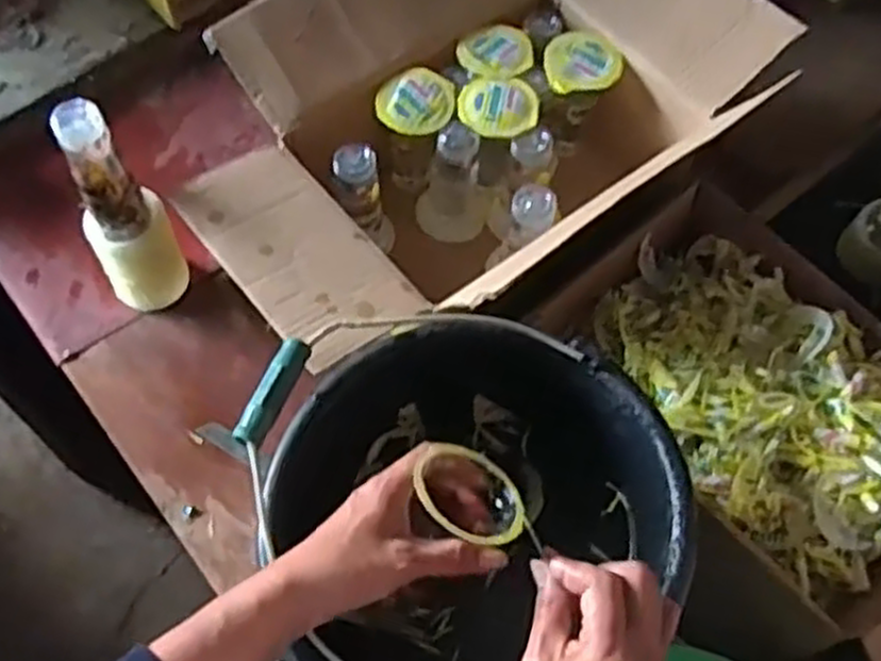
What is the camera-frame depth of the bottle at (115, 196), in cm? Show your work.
Edge pixels: (65, 101), (167, 308)
True size parallel to the image plane ~ 21.5 cm
Apparent size = sqrt((167 - 65)**2 + (308 - 101)**2) = 231 px
Focal length ~ 840 px
Depth = focal length * true size / apparent size = 840 * 21.5 / 231 = 78.2 cm
